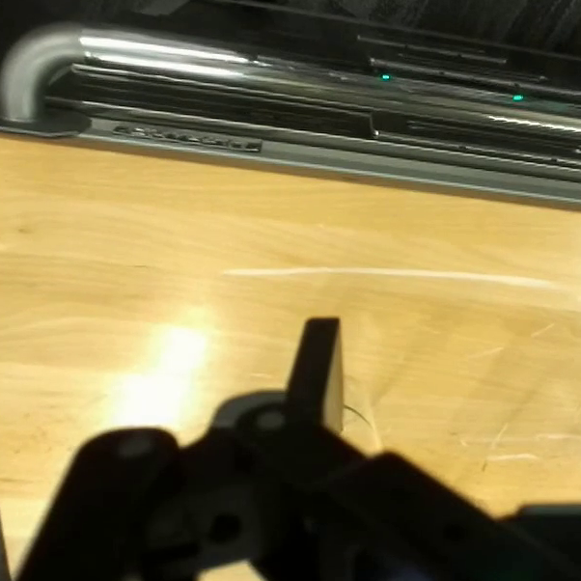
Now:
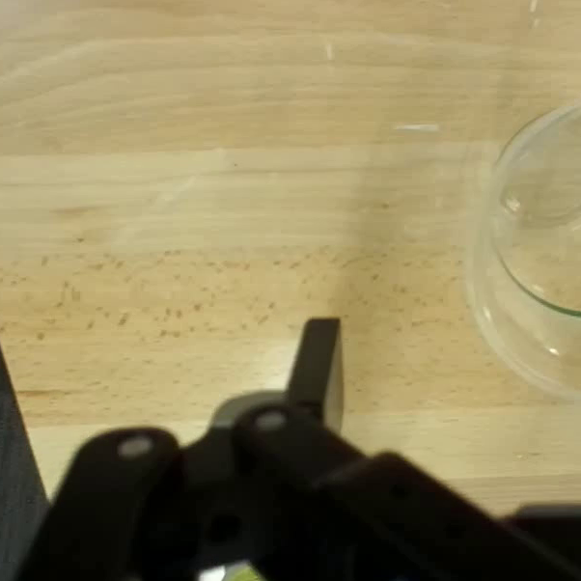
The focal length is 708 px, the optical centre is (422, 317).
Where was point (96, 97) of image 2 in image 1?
[81, 343]
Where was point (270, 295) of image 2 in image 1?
hidden
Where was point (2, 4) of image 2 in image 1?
[33, 294]
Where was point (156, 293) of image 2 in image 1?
hidden
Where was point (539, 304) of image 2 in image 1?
hidden
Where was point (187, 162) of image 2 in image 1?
[131, 380]
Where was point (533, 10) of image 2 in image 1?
hidden
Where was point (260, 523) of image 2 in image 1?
on the gripper
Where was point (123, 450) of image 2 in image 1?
on the gripper
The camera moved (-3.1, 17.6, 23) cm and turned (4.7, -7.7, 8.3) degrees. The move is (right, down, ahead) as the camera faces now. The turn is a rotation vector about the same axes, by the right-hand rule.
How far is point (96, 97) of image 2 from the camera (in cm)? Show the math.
In image 1: (81, 343)
Lens distortion: small
Corrected for the turn = (81, 343) rotated by (-4.7, 7.7, -8.3) degrees = (200, 439)
Disparity in y = 439 − 97 = 342 px
Pixels from centre = 439 − 317 = 122 px
Depth = (focal length × move down − pixels from centre × move ahead) / disparity = (708 × 17.6 − 122 × 23) / 342 = (12460.8 − 2806) / 342 = 9654.8 / 342 = 28.2 cm
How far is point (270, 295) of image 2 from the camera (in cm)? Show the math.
In image 1: hidden, so can't triangulate
Depth by eye ≈ 31.4 cm
